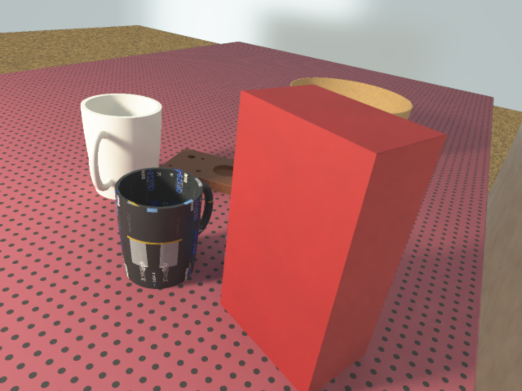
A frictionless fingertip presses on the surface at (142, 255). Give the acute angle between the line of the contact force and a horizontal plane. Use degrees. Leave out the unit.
3
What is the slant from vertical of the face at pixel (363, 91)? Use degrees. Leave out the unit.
7
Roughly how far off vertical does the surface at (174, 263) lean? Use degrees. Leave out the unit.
4
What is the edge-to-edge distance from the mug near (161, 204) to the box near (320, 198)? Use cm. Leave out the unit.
4.5
